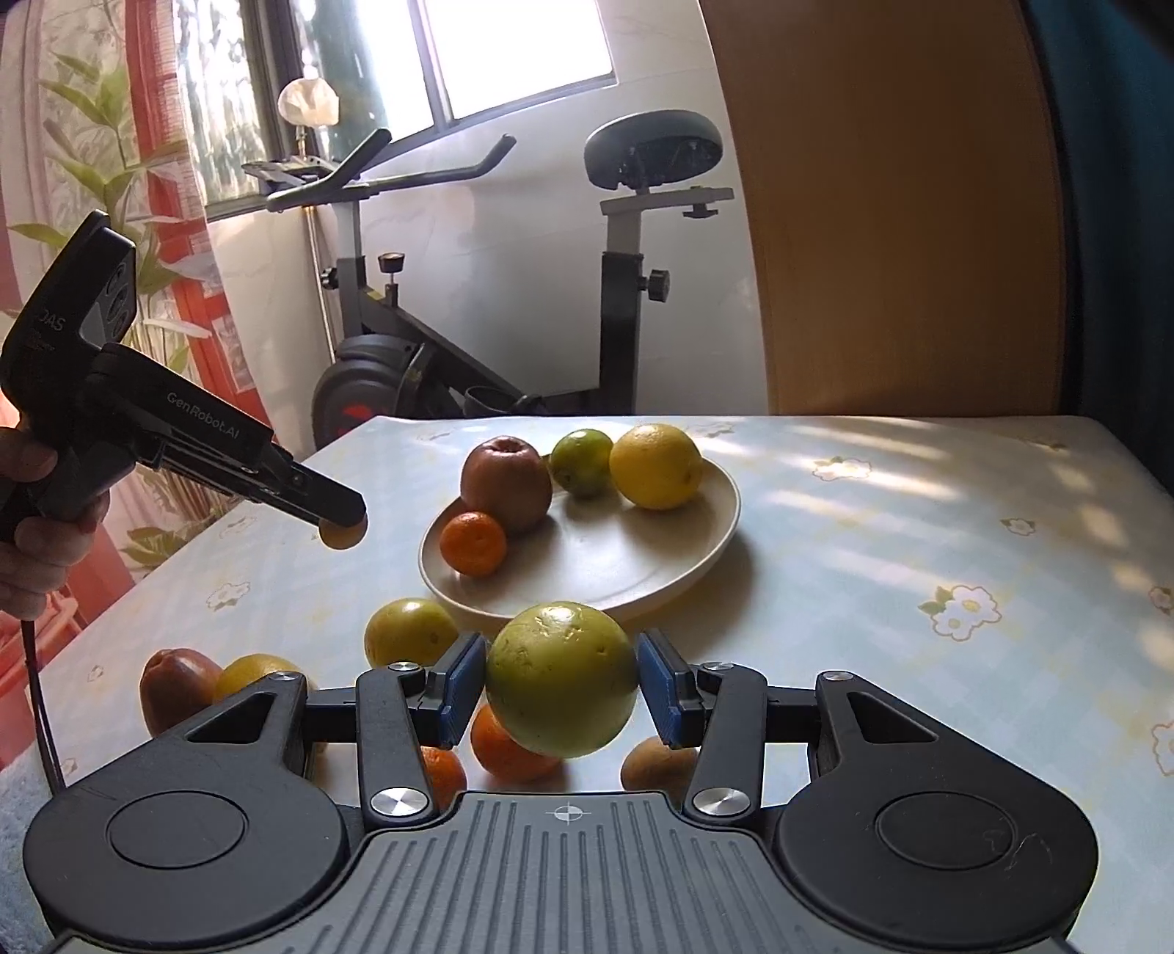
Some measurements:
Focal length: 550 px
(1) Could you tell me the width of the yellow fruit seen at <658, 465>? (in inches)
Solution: 2.3 inches.
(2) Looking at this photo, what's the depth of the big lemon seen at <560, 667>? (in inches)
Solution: 4.8 inches.
